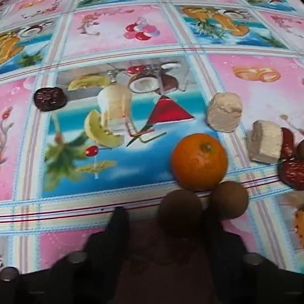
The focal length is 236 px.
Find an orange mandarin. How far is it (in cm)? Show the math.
Pixel: (199, 162)
Opposite edges: (174, 176), (224, 149)
Span in pixels = √((224 − 174)² + (176 − 149)²) = 57 px
Actual span ≈ 3.1 cm
Depth = focal length × actual span / span in pixels = 236 × 3.1 / 57 = 12.8 cm
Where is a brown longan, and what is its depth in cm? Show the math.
Pixel: (180, 214)
Opposite edges: (176, 237), (183, 189)
Span in pixels = √((183 − 176)² + (237 − 189)²) = 49 px
Actual span ≈ 2.4 cm
Depth = focal length × actual span / span in pixels = 236 × 2.4 / 49 = 11.6 cm
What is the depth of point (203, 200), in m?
0.135
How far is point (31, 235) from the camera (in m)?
0.117
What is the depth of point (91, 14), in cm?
26.9
